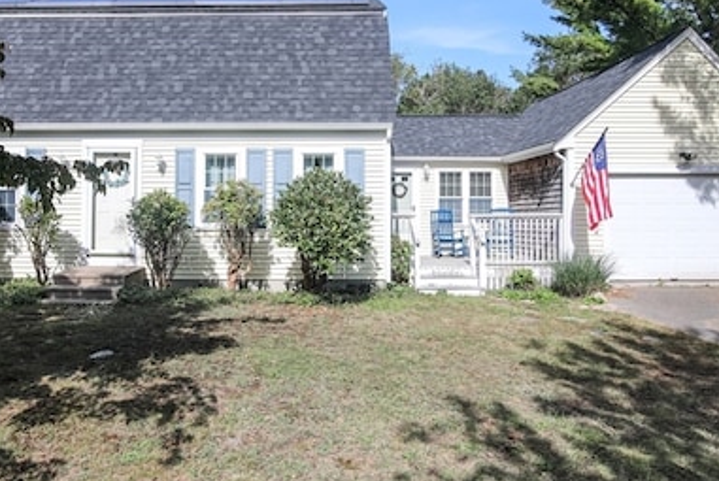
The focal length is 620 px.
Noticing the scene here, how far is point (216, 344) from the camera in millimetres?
7452

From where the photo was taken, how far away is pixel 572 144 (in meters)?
13.5

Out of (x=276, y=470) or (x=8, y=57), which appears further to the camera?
(x=8, y=57)

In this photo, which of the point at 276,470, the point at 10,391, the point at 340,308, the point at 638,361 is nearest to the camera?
the point at 276,470

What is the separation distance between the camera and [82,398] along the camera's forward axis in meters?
5.45

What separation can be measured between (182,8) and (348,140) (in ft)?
18.3

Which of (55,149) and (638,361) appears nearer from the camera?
(638,361)

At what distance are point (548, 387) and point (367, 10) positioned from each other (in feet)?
32.6

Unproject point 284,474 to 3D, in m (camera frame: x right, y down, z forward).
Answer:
(-0.53, 1.58, 4.28)

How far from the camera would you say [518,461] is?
4672mm

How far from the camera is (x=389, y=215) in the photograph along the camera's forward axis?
12170 millimetres

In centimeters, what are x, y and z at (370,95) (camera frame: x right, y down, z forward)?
(19, -286, 1217)

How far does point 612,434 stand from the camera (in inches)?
208

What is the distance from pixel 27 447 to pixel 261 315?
508 cm

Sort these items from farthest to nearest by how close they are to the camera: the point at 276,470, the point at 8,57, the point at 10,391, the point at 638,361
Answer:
1. the point at 8,57
2. the point at 638,361
3. the point at 10,391
4. the point at 276,470

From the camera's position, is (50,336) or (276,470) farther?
(50,336)

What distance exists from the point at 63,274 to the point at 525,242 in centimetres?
903

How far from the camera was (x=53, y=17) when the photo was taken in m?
13.5

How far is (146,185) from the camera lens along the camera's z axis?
38.9 feet

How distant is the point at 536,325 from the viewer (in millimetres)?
9477

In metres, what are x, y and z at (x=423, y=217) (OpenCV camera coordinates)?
(1.68, -0.64, 17.31)

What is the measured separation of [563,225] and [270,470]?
1023 centimetres

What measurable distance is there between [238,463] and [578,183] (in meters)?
10.9
